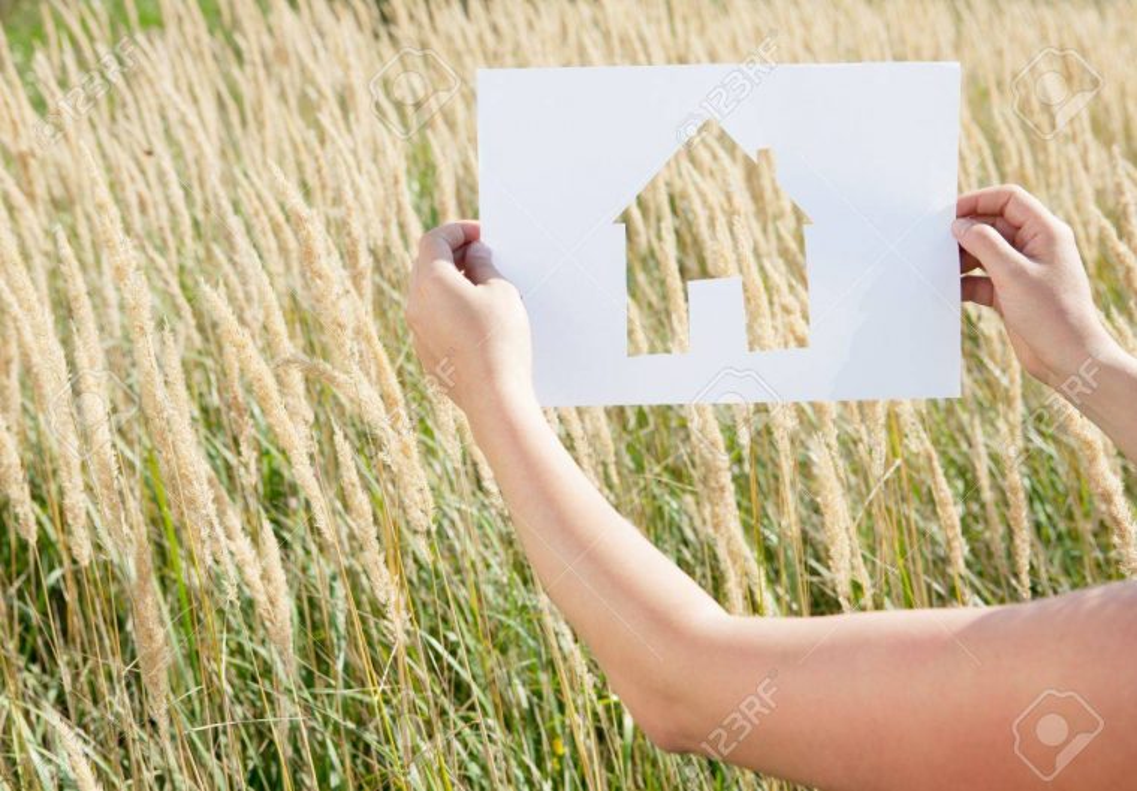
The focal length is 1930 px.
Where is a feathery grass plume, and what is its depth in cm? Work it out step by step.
Location: (353, 350)
Edge pixels: (279, 171), (431, 524)
Size in the image = sqrt((431 - 279)^2 + (524 - 171)^2) = 384 px
Real size ≈ 22.0 cm
Distance from the camera = focal length * real size / size in the image = 1930 * 22.0 / 384 = 110.6 cm
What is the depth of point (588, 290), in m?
1.066
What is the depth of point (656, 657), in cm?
85.2
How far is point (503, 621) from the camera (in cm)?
139.5
